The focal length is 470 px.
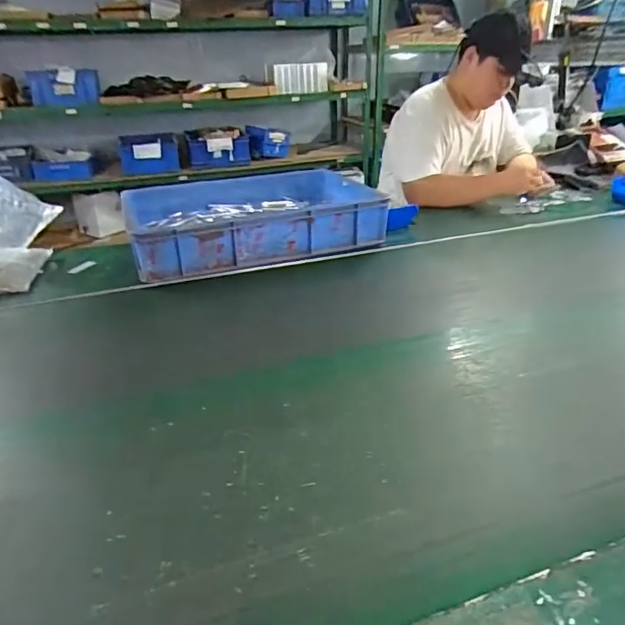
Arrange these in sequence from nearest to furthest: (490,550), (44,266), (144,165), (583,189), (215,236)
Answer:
(490,550)
(215,236)
(44,266)
(583,189)
(144,165)

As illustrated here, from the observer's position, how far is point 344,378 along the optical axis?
1.184 metres

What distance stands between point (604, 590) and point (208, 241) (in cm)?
86.3

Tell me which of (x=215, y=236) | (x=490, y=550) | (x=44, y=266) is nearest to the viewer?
(x=490, y=550)

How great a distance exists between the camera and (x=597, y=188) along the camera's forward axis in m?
1.574

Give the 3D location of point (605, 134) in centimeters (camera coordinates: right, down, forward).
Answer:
(110.7, -67.4, 179.5)

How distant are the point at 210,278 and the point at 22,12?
1.861 metres

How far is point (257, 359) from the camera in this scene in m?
1.155

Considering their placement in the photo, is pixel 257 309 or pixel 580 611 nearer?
pixel 580 611

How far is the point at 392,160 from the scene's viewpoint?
5.328ft

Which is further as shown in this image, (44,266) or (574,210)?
(574,210)

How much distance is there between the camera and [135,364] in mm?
1121

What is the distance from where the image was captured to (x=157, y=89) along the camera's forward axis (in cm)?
241.8

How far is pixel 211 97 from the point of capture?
100.66 inches

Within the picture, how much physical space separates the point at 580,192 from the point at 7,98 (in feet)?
8.334

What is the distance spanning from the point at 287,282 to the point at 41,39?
1932mm

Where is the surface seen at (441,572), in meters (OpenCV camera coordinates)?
(0.137, 0.275, 0.503)

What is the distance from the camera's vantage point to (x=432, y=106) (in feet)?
4.702

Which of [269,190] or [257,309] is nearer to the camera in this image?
[257,309]

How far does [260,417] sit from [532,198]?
1066 millimetres

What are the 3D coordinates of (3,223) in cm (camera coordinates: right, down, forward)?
(-66.6, -19.3, 102.4)

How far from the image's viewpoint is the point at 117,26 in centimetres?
226.5

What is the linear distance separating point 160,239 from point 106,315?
26.2 cm
